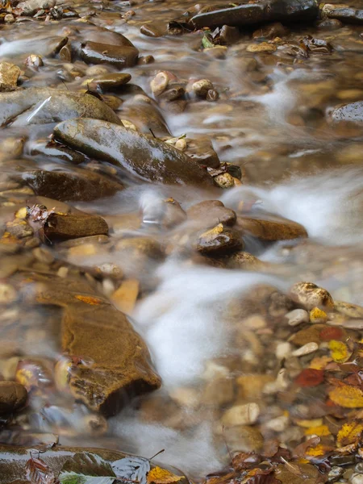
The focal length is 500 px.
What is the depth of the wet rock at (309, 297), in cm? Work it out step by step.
Opposite edges: (292, 286), (333, 307)
Real size ≈ 32.2 cm
Apparent size = √((333 − 292)² + (307 − 286)²) = 46 px
Distance from the camera = focal length × real size / apparent size = 500 × 32.2 / 46 = 350.0 cm
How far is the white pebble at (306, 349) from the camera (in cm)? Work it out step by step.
Opposite edges: (293, 355), (317, 343)
Real size ≈ 17.1 cm
Apparent size = √((317 − 293)² + (355 − 343)²) = 27 px
Distance from the camera = focal length × real size / apparent size = 500 × 17.1 / 27 = 316.7 cm
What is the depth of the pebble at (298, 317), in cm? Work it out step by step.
Opposite edges: (287, 320), (307, 313)
Real size ≈ 15.1 cm
Apparent size = √((307 − 287)² + (320 − 313)²) = 21 px
Distance from the camera = focal length × real size / apparent size = 500 × 15.1 / 21 = 359.5 cm
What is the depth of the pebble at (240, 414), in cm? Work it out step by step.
Opposite edges: (222, 416), (260, 412)
Real size ≈ 20.9 cm
Apparent size = √((260 − 222)² + (416 − 412)²) = 38 px
Distance from the camera = focal length × real size / apparent size = 500 × 20.9 / 38 = 275.0 cm
